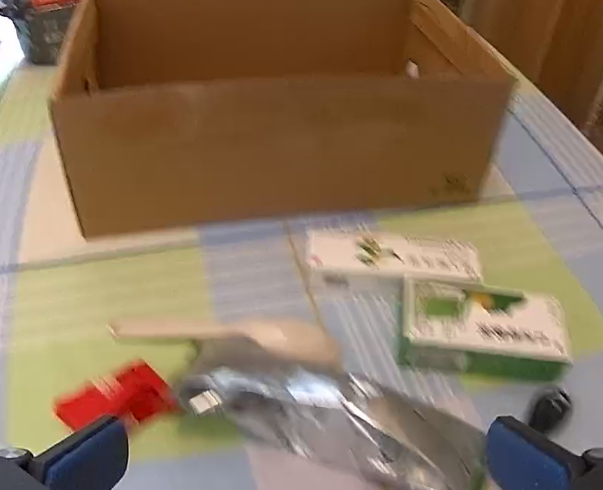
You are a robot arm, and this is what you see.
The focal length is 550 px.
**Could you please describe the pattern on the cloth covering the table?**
The cloth has a checked pattern of pastel blocks and stripes.

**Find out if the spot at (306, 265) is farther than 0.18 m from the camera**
yes

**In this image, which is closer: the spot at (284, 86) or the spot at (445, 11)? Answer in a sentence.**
The spot at (284, 86) is closest.

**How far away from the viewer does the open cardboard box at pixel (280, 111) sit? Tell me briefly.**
Around 0.364 m.

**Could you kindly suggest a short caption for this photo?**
A robot gripper's view of assorted items on a table in front of an open box.

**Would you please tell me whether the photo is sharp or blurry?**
The photo is blurry, so the print on the items is hard to read.

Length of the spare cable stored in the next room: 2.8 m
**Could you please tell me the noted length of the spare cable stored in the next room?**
The spare cable's noted length is 2.8 m.

